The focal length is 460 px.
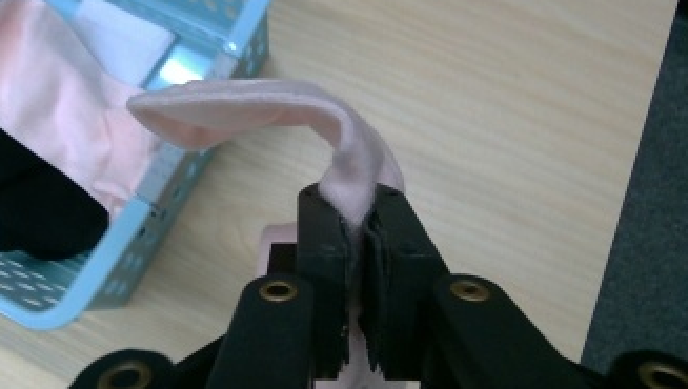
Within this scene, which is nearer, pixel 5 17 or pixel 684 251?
pixel 5 17

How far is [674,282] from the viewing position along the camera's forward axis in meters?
0.98

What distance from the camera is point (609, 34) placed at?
33.4 cm

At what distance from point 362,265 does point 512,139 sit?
240 mm

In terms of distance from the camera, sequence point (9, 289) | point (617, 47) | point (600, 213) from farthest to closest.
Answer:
point (617, 47)
point (600, 213)
point (9, 289)

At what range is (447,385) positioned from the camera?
2.76 inches

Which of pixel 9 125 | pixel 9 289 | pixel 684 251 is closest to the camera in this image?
pixel 9 289

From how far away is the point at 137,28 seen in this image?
29.1 centimetres

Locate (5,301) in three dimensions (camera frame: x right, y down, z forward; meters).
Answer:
(-0.137, 0.044, 0.173)

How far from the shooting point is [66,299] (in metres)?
0.17

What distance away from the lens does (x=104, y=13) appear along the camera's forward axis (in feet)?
0.96

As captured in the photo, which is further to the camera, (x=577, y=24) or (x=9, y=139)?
(x=577, y=24)

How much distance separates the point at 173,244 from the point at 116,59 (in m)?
0.13

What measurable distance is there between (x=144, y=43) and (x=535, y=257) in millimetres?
283

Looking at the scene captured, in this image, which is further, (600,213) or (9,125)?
(600,213)

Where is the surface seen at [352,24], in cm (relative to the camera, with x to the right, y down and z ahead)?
(0.5, -11.9, 31.9)

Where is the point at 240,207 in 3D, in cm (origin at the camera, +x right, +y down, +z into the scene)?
(-6.3, 0.8, 27.6)

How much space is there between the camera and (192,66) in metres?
0.30

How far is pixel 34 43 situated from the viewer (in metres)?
0.24

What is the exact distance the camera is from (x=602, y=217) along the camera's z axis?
0.30 meters

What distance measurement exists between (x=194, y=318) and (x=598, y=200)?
25.7cm

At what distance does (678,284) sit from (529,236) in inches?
35.48

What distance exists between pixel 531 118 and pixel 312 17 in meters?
0.16
